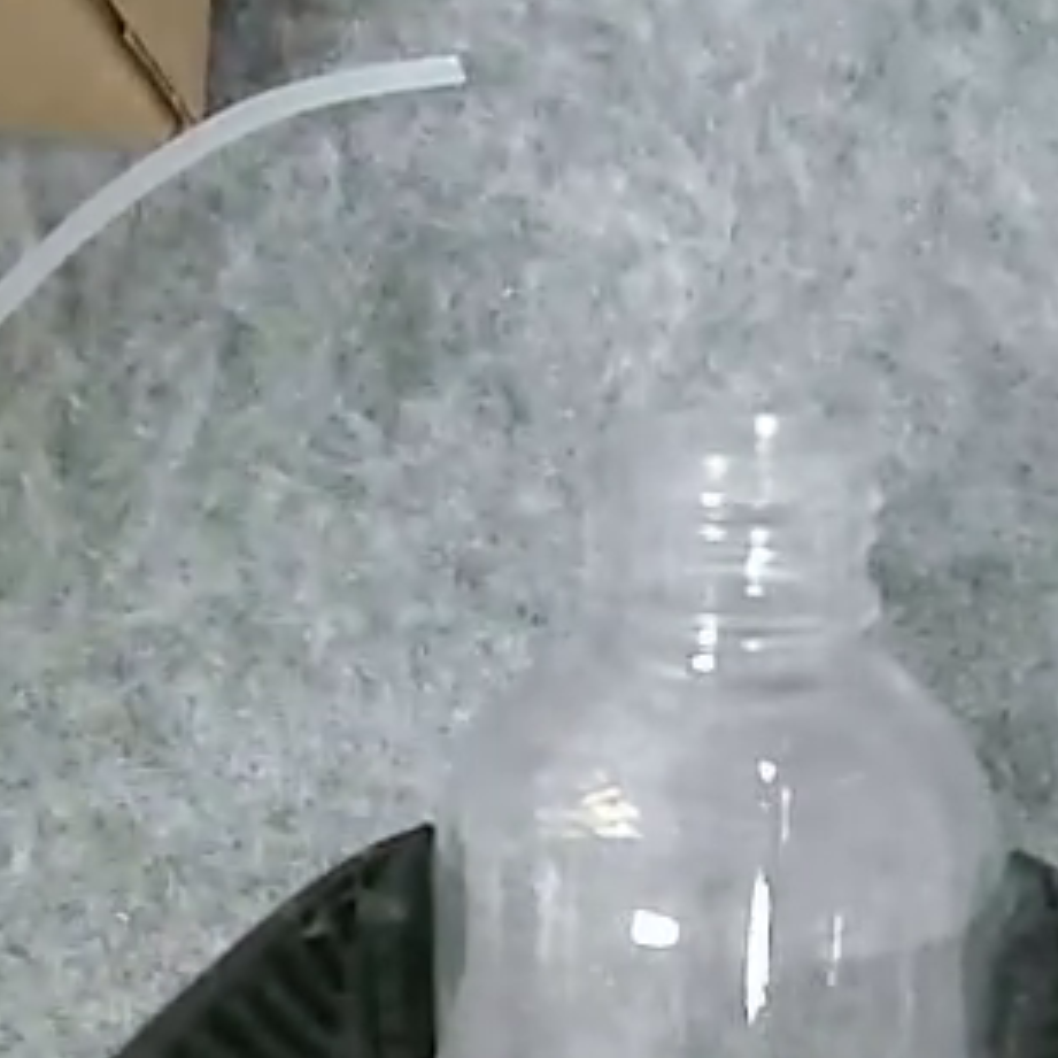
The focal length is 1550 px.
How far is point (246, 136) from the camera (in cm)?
17.7
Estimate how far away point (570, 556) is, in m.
0.174
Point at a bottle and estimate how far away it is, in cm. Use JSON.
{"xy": [718, 839], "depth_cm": 12.6}
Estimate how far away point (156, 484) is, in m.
0.174
